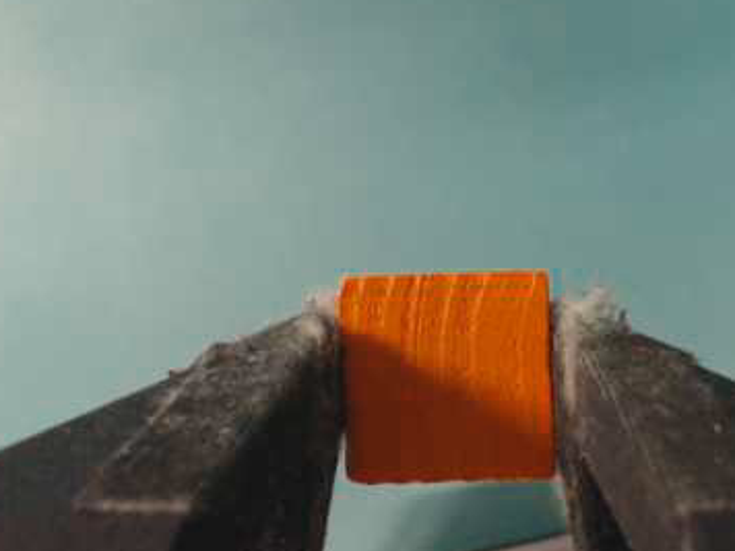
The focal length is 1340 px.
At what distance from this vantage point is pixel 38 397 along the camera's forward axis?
34.6 cm

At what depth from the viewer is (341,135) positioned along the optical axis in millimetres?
335

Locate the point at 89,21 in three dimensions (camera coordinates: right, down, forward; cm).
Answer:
(-7.1, -6.5, 35.0)

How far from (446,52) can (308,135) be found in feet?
0.131

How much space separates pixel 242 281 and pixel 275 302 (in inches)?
0.40

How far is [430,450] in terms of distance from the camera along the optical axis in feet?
0.504

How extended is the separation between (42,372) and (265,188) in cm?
7.4

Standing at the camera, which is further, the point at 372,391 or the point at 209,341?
the point at 209,341

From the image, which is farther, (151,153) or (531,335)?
(151,153)

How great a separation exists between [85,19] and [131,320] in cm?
7.8

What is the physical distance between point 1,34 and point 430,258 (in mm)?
127

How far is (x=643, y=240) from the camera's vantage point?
31.9cm

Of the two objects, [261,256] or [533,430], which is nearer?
[533,430]

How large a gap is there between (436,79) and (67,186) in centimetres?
9.8

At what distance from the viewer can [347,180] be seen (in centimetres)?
33.4

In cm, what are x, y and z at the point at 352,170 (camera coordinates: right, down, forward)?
(-0.4, -2.6, 33.4)

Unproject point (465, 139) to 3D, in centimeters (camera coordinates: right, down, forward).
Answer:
(2.4, -3.3, 32.9)

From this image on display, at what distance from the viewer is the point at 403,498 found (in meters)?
0.328

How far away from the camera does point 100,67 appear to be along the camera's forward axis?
348 millimetres

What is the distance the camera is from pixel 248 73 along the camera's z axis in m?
0.341

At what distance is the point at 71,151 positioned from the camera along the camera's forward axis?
0.349m
